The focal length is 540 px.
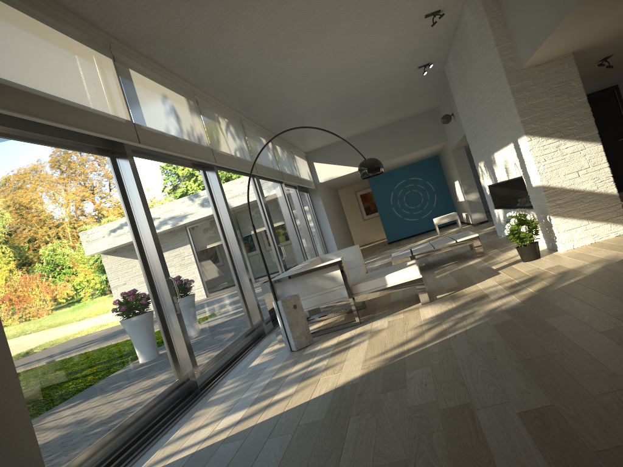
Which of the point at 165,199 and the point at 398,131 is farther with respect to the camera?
the point at 398,131

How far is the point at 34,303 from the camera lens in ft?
10.0

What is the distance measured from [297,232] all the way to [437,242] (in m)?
2.91

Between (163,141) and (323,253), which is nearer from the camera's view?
(163,141)

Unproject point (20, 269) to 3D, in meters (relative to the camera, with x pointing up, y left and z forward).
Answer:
(-0.24, 1.64, 3.03)

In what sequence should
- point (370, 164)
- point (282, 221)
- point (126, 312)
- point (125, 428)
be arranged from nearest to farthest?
point (125, 428) → point (126, 312) → point (370, 164) → point (282, 221)

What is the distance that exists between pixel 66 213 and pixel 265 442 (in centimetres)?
203

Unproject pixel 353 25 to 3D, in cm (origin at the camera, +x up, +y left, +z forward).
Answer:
(225, -47, 603)

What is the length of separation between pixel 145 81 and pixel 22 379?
3059mm

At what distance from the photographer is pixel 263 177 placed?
871cm

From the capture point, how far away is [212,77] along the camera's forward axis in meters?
6.26

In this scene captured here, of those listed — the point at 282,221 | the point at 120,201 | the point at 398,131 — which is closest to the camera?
the point at 120,201

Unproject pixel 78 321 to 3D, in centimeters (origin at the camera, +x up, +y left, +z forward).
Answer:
(-59, 146, 338)

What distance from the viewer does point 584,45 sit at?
5.42 meters

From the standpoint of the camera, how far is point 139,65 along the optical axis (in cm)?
498

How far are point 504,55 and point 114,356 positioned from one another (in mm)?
4753

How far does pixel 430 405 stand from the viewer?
256cm

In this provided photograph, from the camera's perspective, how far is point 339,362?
3930mm

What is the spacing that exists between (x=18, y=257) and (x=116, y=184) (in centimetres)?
144

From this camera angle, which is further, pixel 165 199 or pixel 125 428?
pixel 165 199

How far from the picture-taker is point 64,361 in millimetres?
3152

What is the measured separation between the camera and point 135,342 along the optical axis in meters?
3.94

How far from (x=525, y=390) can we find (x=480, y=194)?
15.9m
